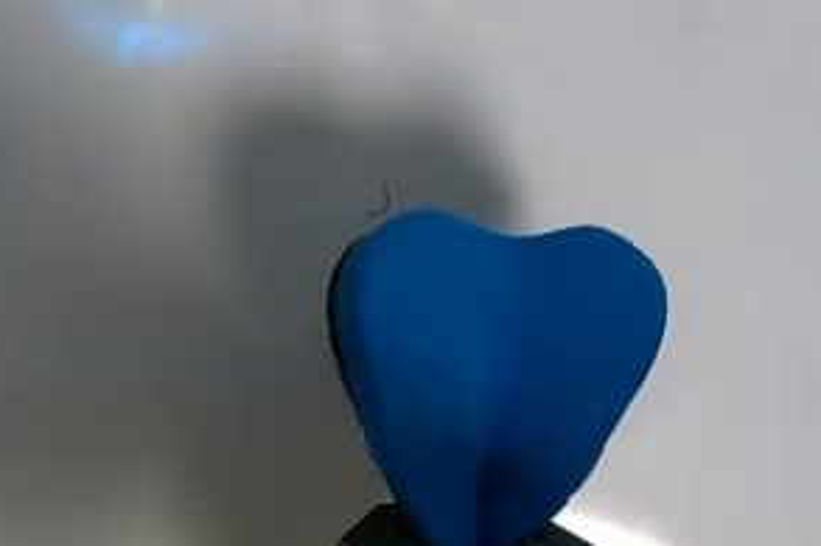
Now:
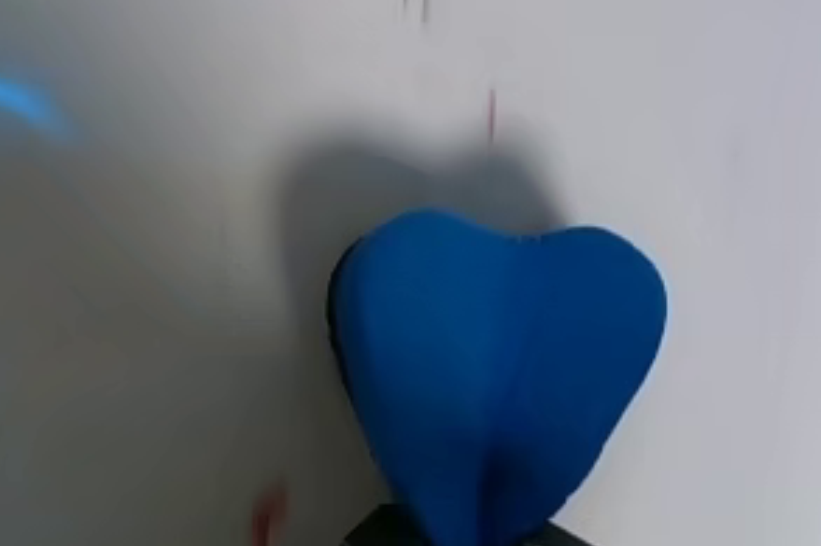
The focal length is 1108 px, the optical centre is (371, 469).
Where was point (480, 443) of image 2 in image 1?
moved
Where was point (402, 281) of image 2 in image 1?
moved
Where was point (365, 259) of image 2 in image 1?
on the gripper
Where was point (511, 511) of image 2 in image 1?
on the gripper
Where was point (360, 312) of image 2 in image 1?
on the gripper
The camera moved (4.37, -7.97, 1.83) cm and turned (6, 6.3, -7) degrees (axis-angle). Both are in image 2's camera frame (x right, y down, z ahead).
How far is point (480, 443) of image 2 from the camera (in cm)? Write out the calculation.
Same point in image 1: it moved, so can't triangulate
Estimated depth ≈ 11.6 cm
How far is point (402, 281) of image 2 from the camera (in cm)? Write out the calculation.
Same point in image 1: it moved, so can't triangulate
Estimated depth ≈ 11.5 cm
